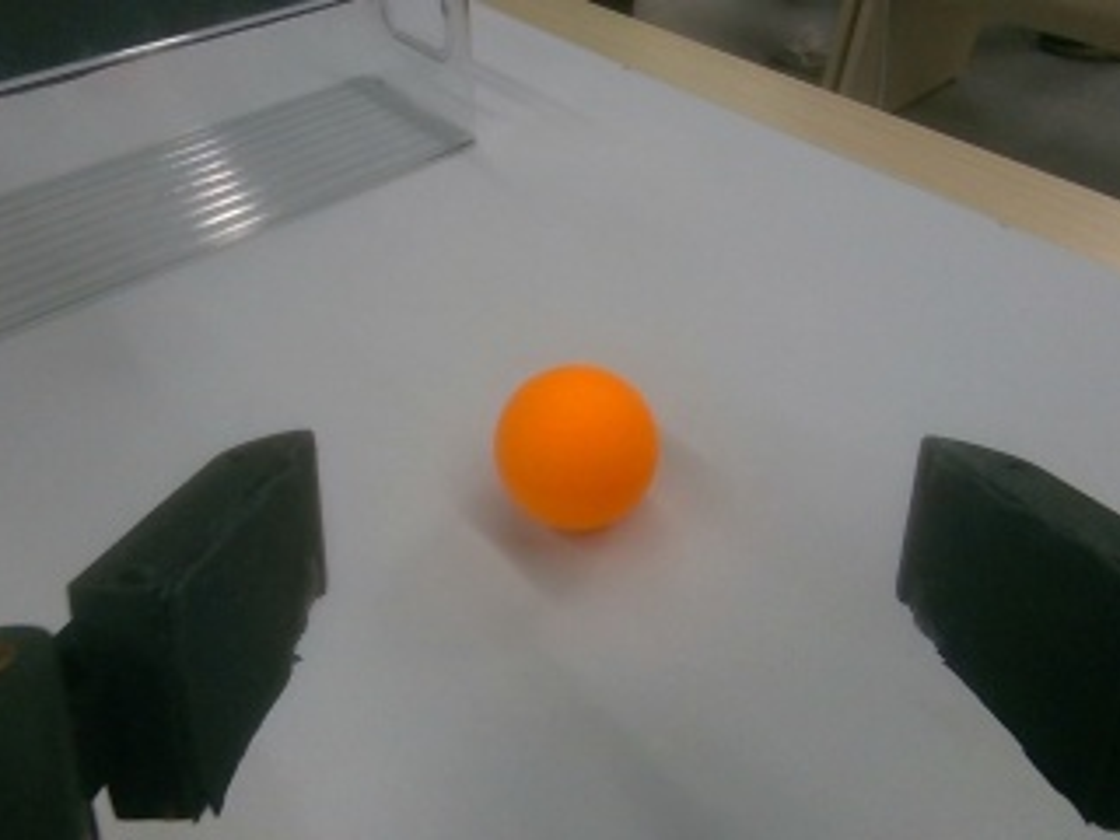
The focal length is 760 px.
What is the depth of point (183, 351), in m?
0.246
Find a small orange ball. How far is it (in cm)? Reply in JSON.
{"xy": [579, 449], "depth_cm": 17.4}
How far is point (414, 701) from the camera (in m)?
0.168
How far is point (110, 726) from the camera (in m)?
0.064
